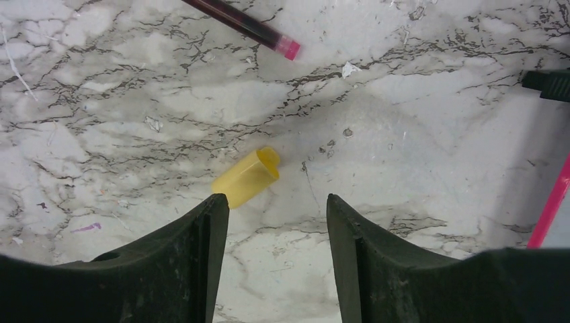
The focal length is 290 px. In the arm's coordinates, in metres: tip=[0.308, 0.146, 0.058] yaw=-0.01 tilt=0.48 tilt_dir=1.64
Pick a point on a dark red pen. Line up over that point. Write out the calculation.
Dark red pen: at (244, 20)
Spot straight below the gripper: (281, 168)
Error right in the picture ≈ -0.017 m
Error up in the picture ≈ 0.085 m
Picture right, in the arm's axes = (cos(yaw), sin(yaw)) = (cos(-0.01), sin(-0.01)) = (1.000, -0.010)
Picture up, in the arm's axes = (-sin(yaw), cos(yaw)) = (0.010, 1.000)
Move = error right × picture right + error up × picture up = -0.017 × (1.000, -0.010) + 0.085 × (0.010, 1.000) = (-0.016, 0.085) m
New position = tip + move = (0.308, 0.146) + (-0.016, 0.085) = (0.292, 0.231) m
Length of the move = √((-0.016)² + 0.085²) = 0.086 m
Lined up before the move (within 0.02 m)? 0.086 ≥ 0.02, so no
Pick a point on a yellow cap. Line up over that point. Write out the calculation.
Yellow cap: at (254, 173)
Spot straight below the gripper: (281, 168)
Error right in the picture ≈ -0.016 m
Error up in the picture ≈ 0.001 m
Picture right, in the arm's axes = (cos(yaw), sin(yaw)) = (cos(-0.01), sin(-0.01)) = (1.000, -0.010)
Picture up, in the arm's axes = (-sin(yaw), cos(yaw)) = (0.010, 1.000)
Move = error right × picture right + error up × picture up = -0.016 × (1.000, -0.010) + 0.001 × (0.010, 1.000) = (-0.016, 0.001) m
New position = tip + move = (0.308, 0.146) + (-0.016, 0.001) = (0.292, 0.147) m
Length of the move = √((-0.016)² + 0.001²) = 0.016 m
Lined up before the move (within 0.02 m)? 0.016 < 0.02, so yes
